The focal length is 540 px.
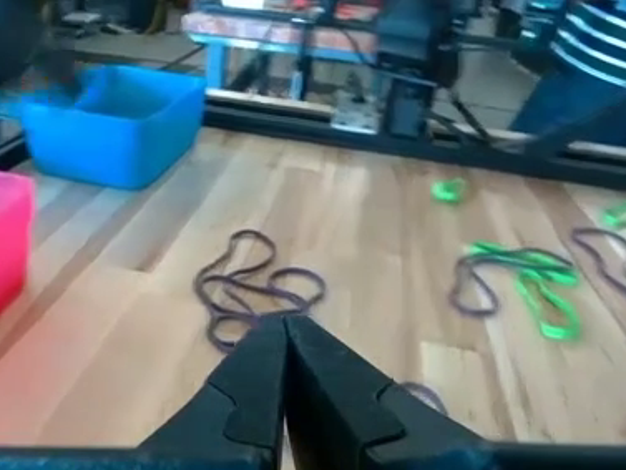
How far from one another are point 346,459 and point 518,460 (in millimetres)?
33

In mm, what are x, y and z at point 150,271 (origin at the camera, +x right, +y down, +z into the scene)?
(-112, 25, 357)

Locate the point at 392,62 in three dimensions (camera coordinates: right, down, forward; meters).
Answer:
(0.084, -0.187, 0.604)

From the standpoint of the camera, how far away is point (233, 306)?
1.107 feet

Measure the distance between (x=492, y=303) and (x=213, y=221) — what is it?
21.7cm

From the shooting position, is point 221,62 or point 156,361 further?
point 221,62

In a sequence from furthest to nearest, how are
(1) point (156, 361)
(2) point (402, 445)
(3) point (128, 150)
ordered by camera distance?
(3) point (128, 150) > (1) point (156, 361) > (2) point (402, 445)

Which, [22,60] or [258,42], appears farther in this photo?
[258,42]

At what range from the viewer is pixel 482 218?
20.32 inches

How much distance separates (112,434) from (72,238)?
0.19 m

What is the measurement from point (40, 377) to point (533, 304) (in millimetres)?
321

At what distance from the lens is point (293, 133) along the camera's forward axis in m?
0.65

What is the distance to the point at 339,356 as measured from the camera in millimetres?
85

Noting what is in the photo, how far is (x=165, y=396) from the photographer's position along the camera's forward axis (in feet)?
0.86

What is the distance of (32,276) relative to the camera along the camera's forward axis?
32.9cm

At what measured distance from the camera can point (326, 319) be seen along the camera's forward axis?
0.34 m

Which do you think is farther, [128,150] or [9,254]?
[128,150]

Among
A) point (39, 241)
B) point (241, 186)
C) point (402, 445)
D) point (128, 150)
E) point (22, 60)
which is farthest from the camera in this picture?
point (241, 186)

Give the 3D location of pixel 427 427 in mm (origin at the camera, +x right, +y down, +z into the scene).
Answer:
(13, 22, 64)

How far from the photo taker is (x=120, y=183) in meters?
0.46

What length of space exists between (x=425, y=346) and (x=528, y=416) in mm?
65

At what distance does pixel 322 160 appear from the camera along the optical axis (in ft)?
1.96

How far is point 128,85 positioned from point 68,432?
1.511 ft
